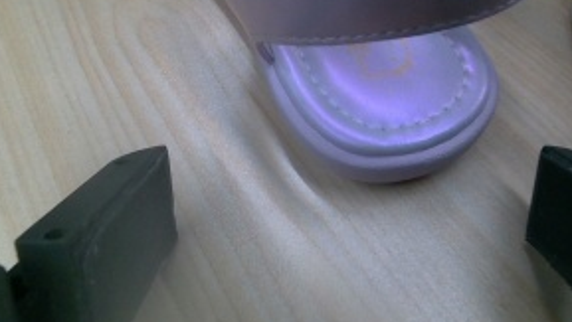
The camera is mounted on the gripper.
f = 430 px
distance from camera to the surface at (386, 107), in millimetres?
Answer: It's 99 millimetres away.
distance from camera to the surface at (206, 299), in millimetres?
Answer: It's 97 millimetres away.
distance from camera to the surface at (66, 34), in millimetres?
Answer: It's 135 millimetres away.
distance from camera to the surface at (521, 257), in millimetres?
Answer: It's 96 millimetres away.
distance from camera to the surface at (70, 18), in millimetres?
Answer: It's 138 millimetres away.
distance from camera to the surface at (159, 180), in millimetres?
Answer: It's 85 millimetres away.
